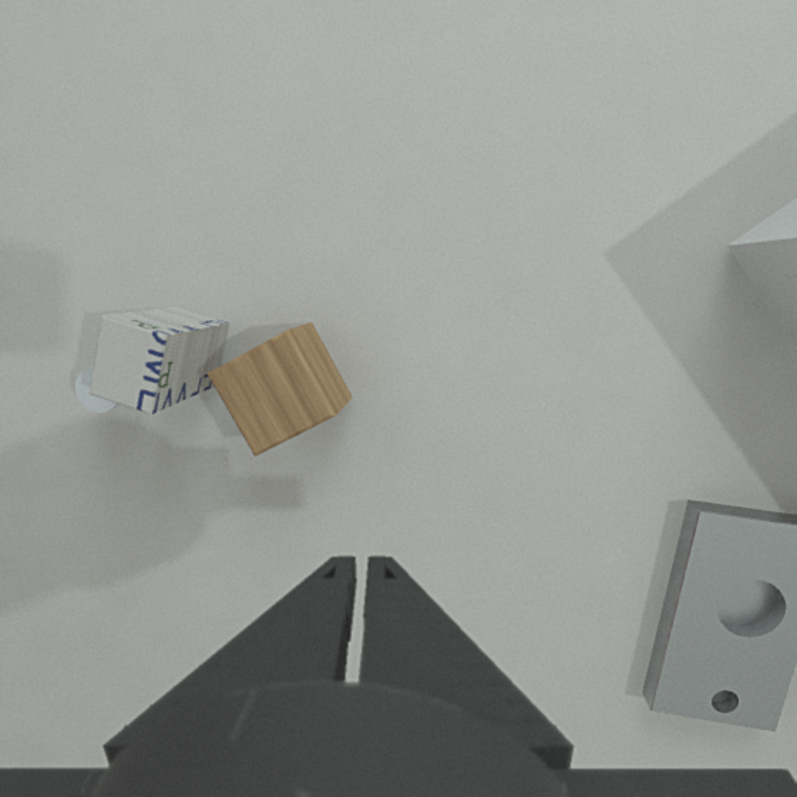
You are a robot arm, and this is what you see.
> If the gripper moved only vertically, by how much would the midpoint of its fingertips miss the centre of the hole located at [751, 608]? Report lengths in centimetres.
15.7
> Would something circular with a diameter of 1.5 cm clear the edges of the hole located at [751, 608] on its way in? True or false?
True.
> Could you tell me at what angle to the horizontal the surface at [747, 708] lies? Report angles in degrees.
0
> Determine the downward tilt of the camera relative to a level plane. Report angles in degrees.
76
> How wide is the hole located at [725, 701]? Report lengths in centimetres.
1.1
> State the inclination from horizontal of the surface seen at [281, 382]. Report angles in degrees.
0
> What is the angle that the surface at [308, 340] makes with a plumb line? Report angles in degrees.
0
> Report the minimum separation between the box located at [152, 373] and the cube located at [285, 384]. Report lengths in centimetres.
0.9
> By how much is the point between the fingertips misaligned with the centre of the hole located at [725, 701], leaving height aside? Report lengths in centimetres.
17.5
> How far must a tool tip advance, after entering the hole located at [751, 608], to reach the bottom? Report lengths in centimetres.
0.8
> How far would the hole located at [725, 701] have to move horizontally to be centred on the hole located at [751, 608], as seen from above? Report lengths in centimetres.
4.5
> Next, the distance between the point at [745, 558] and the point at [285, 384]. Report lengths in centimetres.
19.5
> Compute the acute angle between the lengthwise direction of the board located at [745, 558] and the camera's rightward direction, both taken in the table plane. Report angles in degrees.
84
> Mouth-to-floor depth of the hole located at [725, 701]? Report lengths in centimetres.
0.7
